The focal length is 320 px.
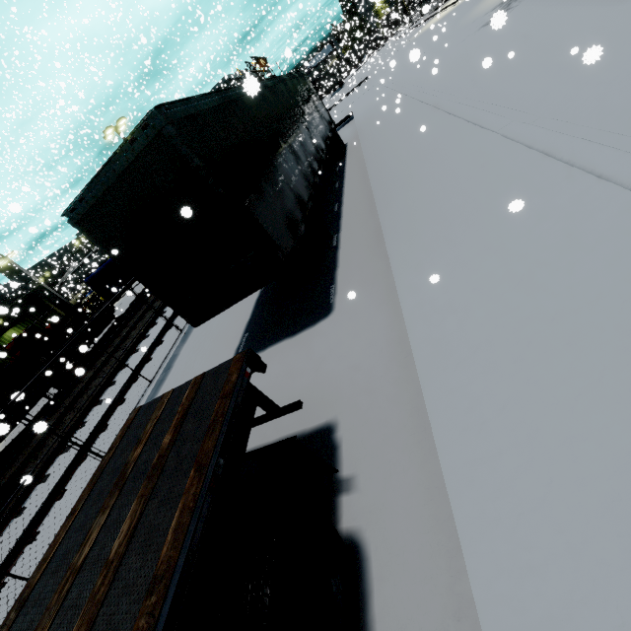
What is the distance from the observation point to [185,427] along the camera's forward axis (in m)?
2.93

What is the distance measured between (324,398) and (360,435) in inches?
35.6

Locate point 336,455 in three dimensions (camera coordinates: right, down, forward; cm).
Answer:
(25, 162, 366)

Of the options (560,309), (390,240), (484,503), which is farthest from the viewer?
(390,240)

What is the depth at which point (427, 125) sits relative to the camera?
29.1 feet

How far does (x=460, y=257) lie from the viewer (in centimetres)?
401

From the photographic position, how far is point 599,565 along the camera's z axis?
163 cm

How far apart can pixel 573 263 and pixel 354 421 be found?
278cm

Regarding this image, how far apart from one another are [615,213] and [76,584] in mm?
5551

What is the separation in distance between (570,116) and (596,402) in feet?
18.1

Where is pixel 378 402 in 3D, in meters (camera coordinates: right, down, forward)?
(0.76, 1.06, 3.83)

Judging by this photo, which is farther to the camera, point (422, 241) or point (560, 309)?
point (422, 241)

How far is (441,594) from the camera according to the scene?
229 cm

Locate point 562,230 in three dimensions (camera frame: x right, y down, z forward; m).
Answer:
(2.59, -0.90, 3.31)

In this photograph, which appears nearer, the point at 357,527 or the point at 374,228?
the point at 357,527

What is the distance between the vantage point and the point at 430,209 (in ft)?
17.7

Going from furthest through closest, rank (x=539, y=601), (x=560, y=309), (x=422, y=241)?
(x=422, y=241)
(x=560, y=309)
(x=539, y=601)

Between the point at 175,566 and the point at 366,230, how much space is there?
7.10m

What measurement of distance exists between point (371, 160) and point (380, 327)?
24.2 feet

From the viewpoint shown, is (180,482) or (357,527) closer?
(180,482)

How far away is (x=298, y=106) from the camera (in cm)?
1114

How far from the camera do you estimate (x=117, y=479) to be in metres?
3.00

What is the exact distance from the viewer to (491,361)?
2768 millimetres
